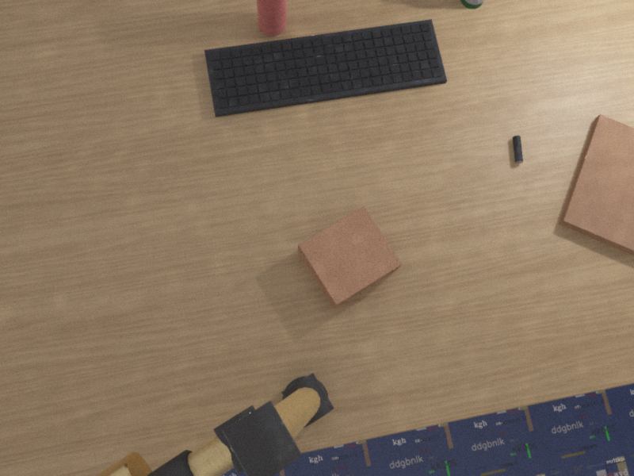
Any idea how far the keyboard seen at (x=323, y=67) is from the surface at (x=290, y=66) (inches)?
Answer:
Around 2.4 inches.
Say whether the surface at (x=267, y=394) is located less than 20 inches from the camera that shot this. Yes or no?
Answer:
No.
Depth to the battery seen at (x=517, y=149), please. (Unit: inches)
Answer:
Around 46.1 inches.
From the camera, how far is the keyboard seen at (x=323, y=67) (inches)?
Answer:
Around 46.5 inches.
Need to know the nearer one: the surface at (x=372, y=17) or the surface at (x=465, y=436).
Answer:
The surface at (x=372, y=17).
depth from camera for the surface at (x=255, y=86)
(Unit: inches)
Answer:
Around 45.8 inches.
What distance is the surface at (x=360, y=29) from the camera at (inches)?
Answer:
Around 47.6 inches.
Range to the surface at (x=109, y=228) (inches)?
Answer:
Around 43.4 inches.
